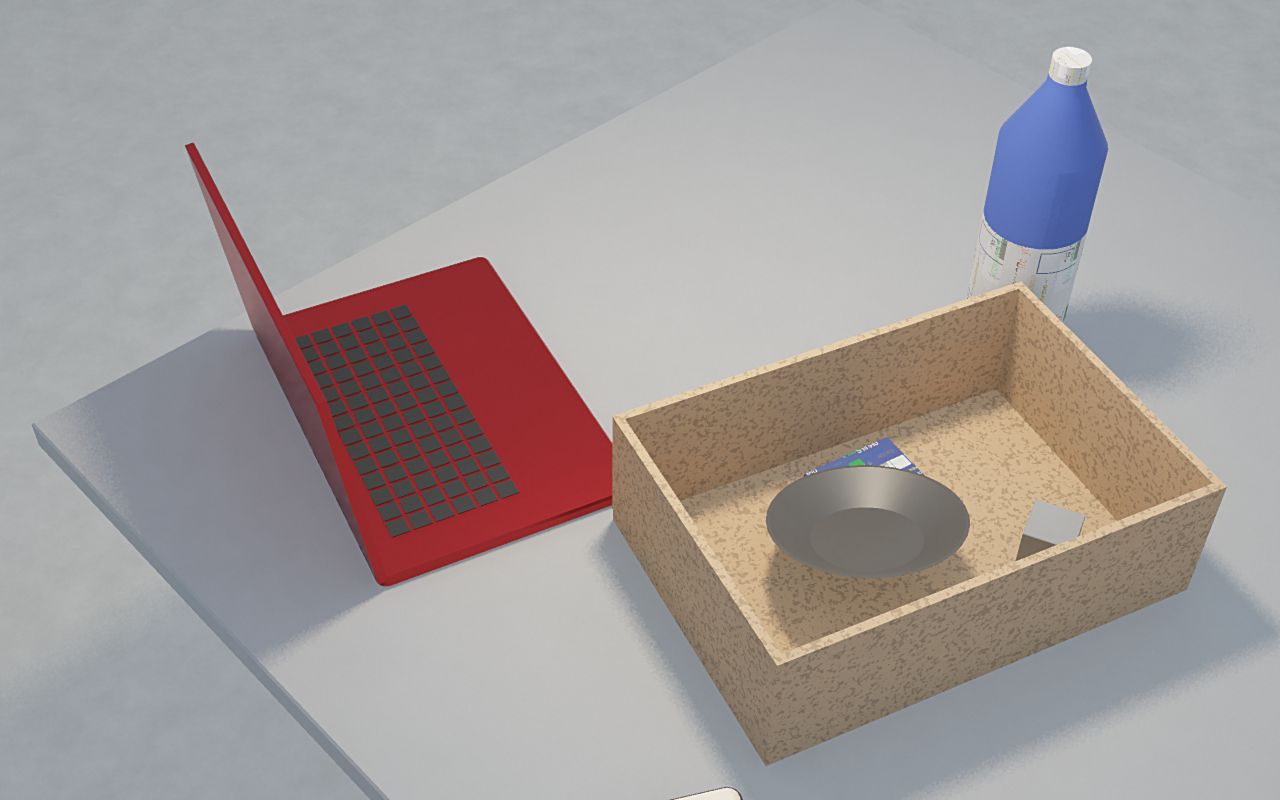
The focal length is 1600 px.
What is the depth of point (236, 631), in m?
1.229
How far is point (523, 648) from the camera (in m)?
1.219
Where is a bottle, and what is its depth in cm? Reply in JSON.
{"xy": [1042, 188], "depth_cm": 128.4}
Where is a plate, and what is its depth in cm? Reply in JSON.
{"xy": [867, 521], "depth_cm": 126.0}
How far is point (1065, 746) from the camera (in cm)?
116.1
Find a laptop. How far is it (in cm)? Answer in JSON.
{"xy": [428, 409], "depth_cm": 138.6}
